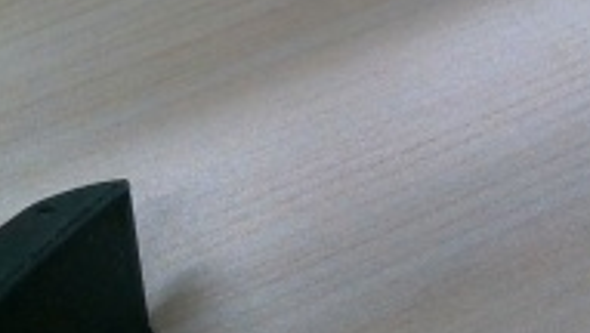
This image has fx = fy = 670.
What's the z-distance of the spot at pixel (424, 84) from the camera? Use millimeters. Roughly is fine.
116
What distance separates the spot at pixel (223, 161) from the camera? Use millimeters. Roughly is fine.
115
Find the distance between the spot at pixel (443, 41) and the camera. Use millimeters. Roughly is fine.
120
